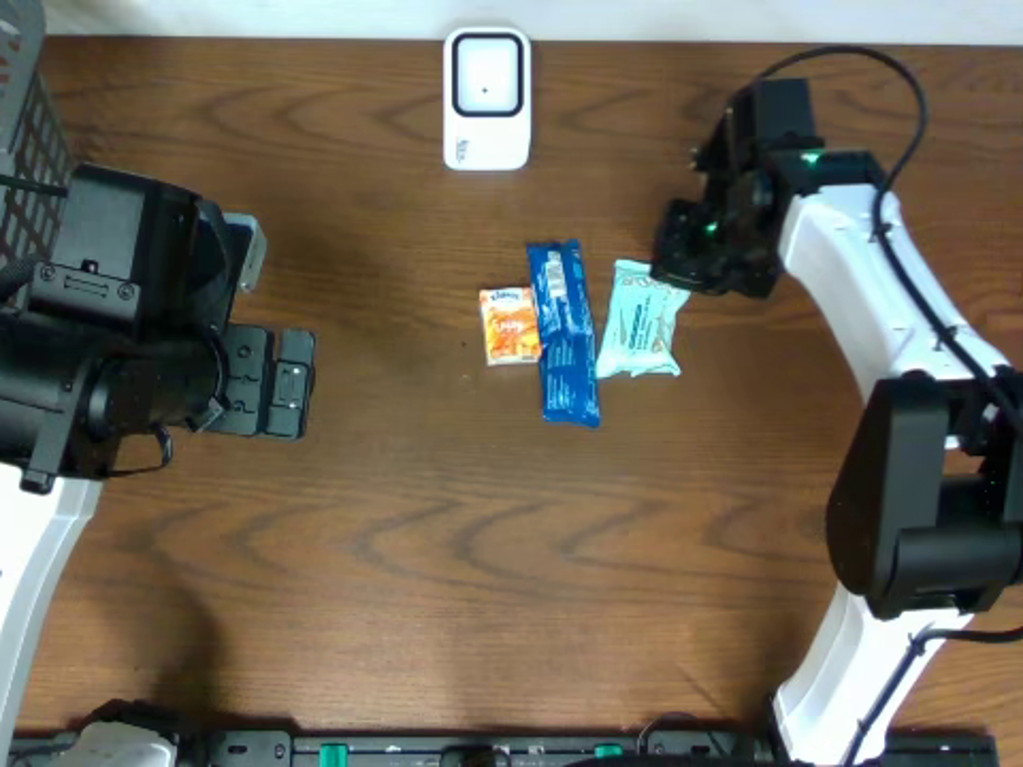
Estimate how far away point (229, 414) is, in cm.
56.5
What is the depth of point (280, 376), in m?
0.580
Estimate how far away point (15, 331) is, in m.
0.398
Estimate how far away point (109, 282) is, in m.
0.446
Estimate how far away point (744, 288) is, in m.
0.820
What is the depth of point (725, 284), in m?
0.817
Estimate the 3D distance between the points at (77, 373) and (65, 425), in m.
0.021
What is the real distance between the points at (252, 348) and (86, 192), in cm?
14.6
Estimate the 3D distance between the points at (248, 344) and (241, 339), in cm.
0.5
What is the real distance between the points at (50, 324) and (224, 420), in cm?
17.3
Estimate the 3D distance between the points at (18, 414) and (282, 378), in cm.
20.7
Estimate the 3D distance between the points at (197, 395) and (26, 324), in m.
0.143
